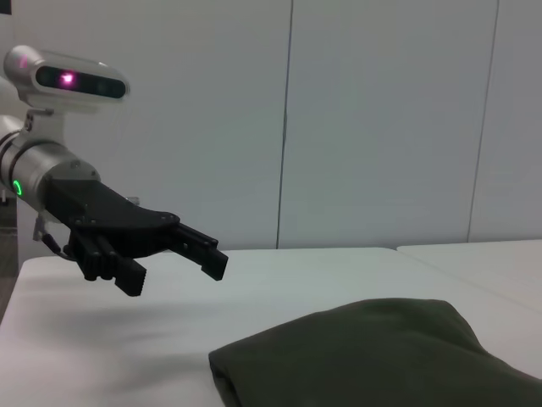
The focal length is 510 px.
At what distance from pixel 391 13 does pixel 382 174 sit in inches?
10.52

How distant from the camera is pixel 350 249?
881mm

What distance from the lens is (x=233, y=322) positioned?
52.8 centimetres

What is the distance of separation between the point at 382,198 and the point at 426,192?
9.2 cm

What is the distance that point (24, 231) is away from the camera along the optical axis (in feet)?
2.448

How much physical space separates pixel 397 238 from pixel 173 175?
429 mm

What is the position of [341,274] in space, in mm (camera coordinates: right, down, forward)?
(93, 98, 727)

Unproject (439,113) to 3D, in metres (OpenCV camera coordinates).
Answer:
(0.294, -0.164, 0.925)

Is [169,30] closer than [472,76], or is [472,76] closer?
[169,30]

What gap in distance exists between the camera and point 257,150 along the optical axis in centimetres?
83.0

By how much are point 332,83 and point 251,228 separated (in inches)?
10.78

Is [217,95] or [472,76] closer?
[217,95]

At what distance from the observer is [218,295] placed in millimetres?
609

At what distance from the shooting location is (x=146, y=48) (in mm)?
743

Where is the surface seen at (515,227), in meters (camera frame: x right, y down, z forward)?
(0.478, 0.045, 1.034)

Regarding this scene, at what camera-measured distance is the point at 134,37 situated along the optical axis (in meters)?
0.734

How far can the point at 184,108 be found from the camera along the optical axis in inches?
30.64

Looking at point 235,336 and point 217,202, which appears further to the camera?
point 217,202

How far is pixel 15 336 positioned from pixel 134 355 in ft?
0.372

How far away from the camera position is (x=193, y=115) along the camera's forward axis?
2.574 ft

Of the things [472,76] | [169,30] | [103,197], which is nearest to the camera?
[103,197]

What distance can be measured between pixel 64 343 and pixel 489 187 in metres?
0.817

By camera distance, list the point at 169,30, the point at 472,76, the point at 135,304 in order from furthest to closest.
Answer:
the point at 472,76 → the point at 169,30 → the point at 135,304
